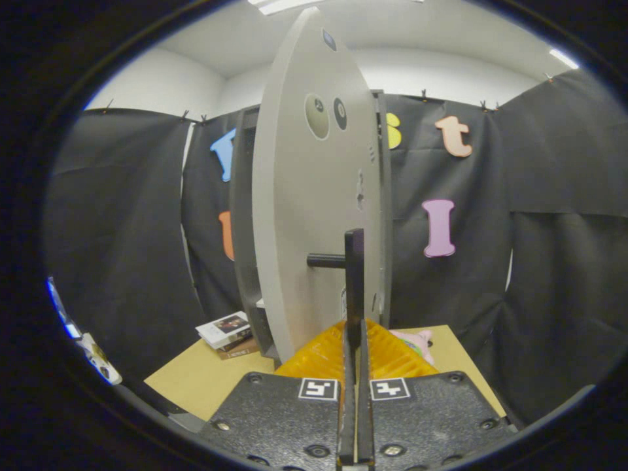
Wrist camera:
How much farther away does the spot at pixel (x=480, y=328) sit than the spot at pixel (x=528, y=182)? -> 27 cm.
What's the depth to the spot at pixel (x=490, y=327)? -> 80 cm.
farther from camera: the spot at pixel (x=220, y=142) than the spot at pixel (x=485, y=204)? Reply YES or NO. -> YES.
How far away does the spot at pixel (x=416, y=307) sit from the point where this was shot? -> 93 cm.
